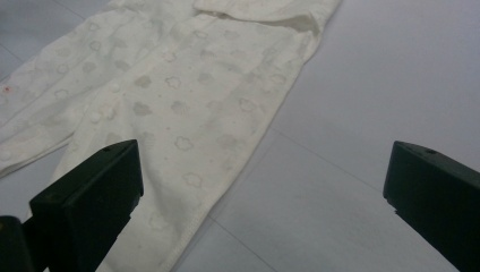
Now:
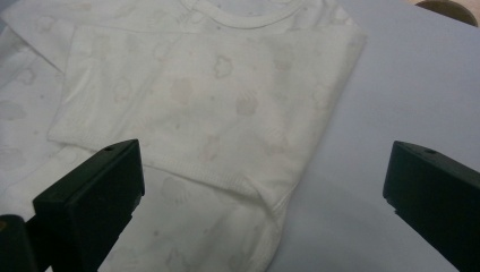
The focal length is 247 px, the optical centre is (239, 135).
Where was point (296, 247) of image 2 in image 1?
[328, 47]
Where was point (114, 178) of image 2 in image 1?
on the gripper
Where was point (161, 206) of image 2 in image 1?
[256, 35]
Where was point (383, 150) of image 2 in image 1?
[370, 11]
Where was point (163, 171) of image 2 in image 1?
[255, 22]
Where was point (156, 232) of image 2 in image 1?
[255, 44]
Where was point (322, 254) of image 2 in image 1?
[342, 48]
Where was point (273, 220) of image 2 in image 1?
[316, 36]
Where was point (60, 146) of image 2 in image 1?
[194, 16]
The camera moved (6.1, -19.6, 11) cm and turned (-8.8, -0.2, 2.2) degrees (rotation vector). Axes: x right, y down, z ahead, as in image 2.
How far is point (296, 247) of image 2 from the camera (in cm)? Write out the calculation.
Match in image 1: (328, 47)
Lens distortion: small
Corrected for the turn = (328, 47) rotated by (8.8, 0.2, -2.2) degrees = (331, -2)
Disparity in y = -2 - 247 = -249 px
Pixels from centre = -2 - 135 = -137 px
Depth = (focal length * move down - pixels from centre * move ahead) / disparity = (247 * (-19.6) - (-137) * 11) / (-249) = (-4841.2 - (-1507)) / (-249) = -3334.2 / (-249) = 13.4 cm
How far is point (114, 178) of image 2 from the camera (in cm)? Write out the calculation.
Match in image 1: it moves with the camera, so can't triangulate
Estimated depth ≈ 7.3 cm
